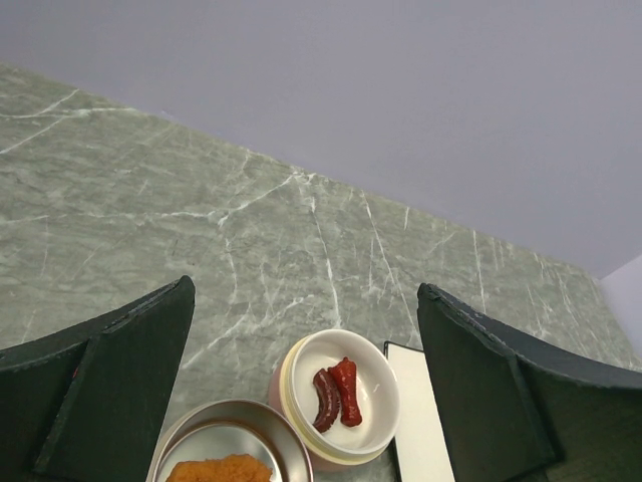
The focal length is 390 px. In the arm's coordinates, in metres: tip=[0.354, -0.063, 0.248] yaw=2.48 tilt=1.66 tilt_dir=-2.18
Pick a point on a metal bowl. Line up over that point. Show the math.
Metal bowl: pixel (219, 429)
Spot straight below the gripper: (180, 454)
Error right in the picture ≈ 0.024 m
Error up in the picture ≈ 0.023 m
Picture right, in the arm's axes = (cos(yaw), sin(yaw)) = (cos(2.48), sin(2.48)) = (-0.789, 0.614)
Picture up, in the arm's axes = (-sin(yaw), cos(yaw)) = (-0.614, -0.789)
Move = error right · picture right + error up · picture up = 0.024 · (-0.789, 0.614) + 0.023 · (-0.614, -0.789) = (-0.033, -0.003) m
Goal = tip + move = (0.354, -0.063) + (-0.033, -0.003) = (0.321, -0.066) m
Distance to move = √((-0.033)² + (-0.003)²) = 0.033 m
Lined up before the move (within 0.02 m)? 0.033 ≥ 0.02, so no
